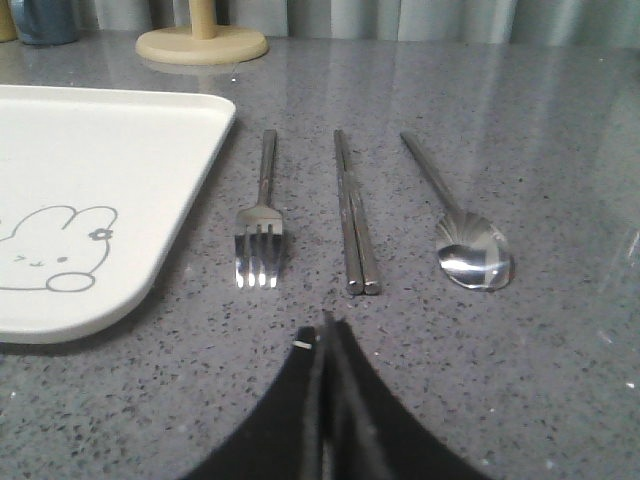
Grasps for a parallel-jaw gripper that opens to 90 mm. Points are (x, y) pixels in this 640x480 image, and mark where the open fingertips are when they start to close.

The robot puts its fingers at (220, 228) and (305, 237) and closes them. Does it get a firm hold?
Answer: Yes

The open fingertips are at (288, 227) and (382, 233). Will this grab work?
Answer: No

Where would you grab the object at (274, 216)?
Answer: [[215, 236], [305, 239]]

